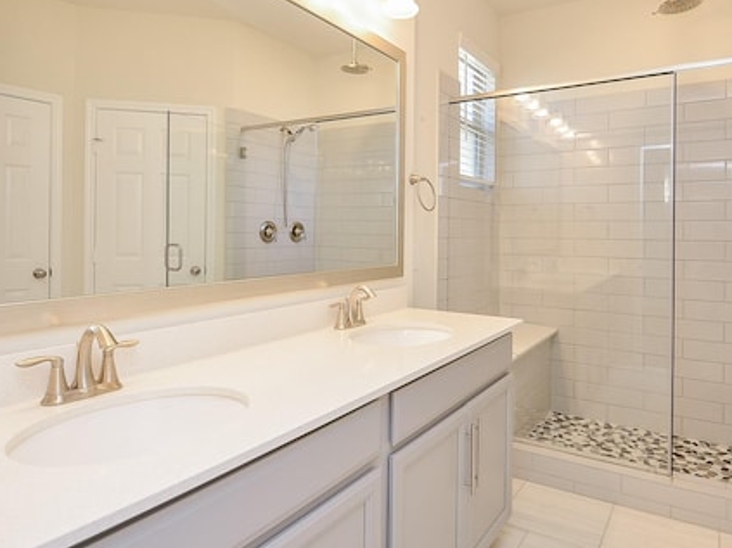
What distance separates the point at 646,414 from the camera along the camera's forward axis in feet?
8.44

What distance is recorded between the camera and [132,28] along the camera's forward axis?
1.23 metres

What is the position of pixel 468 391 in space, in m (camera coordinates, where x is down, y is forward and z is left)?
(0.38, 1.55, -0.34)

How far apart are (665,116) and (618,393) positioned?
1624 millimetres

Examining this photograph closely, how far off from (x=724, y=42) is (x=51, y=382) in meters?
3.43

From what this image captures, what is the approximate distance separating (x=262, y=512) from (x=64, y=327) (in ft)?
2.04

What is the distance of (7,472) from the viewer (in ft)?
2.52

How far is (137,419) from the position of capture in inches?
43.7

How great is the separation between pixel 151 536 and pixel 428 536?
0.89 m

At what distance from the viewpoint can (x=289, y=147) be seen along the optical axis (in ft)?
5.55

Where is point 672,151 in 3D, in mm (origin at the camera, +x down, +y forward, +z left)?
(-682, 2447, -1702)

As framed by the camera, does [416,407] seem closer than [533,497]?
Yes

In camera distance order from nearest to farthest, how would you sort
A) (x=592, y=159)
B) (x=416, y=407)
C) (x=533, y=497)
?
(x=416, y=407)
(x=533, y=497)
(x=592, y=159)

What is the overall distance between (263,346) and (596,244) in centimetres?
214

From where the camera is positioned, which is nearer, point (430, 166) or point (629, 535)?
point (629, 535)

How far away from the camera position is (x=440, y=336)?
179 centimetres

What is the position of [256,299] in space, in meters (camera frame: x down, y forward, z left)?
(0.08, 1.58, 0.34)

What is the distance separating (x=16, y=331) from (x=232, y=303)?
0.54 m

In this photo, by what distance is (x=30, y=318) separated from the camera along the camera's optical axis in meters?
1.08

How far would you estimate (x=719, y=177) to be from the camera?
248cm

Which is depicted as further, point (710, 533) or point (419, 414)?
point (710, 533)

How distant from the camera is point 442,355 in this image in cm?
136

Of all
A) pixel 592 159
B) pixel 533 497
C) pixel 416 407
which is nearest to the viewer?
pixel 416 407
